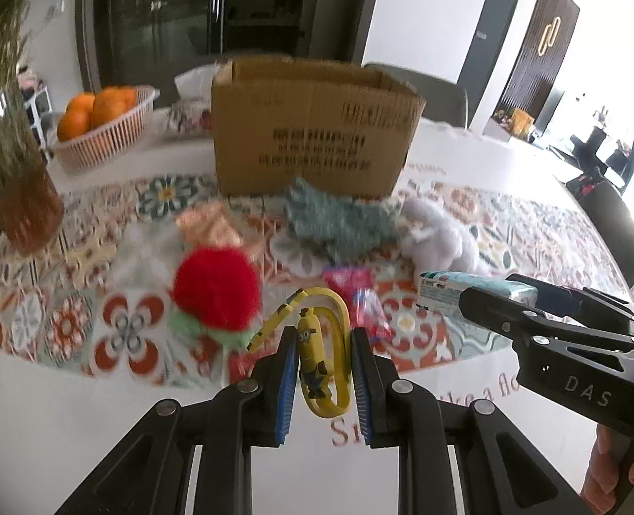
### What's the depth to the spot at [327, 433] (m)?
About 0.187 m

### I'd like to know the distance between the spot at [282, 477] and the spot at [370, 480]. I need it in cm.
About 7.1 cm

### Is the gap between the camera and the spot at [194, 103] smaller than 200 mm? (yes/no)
No

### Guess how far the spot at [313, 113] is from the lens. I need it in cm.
About 25.2 cm

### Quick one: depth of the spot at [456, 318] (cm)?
About 14.5 cm

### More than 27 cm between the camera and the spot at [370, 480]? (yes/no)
No

